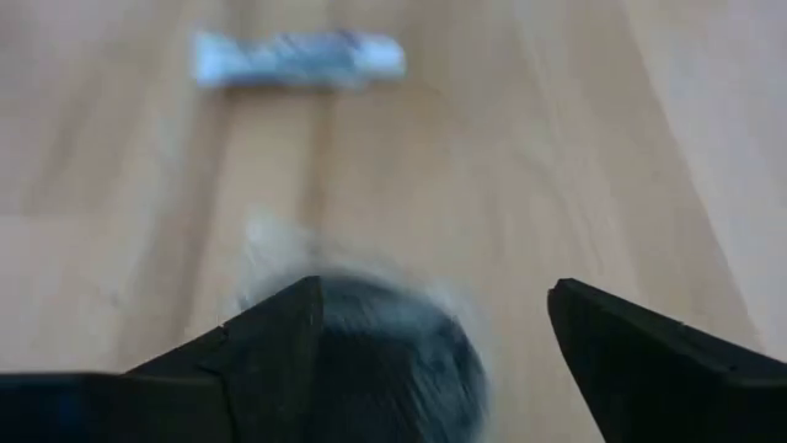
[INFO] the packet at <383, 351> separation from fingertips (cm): 5
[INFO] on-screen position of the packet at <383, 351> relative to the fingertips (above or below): below
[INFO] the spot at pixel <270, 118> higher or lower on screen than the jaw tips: higher
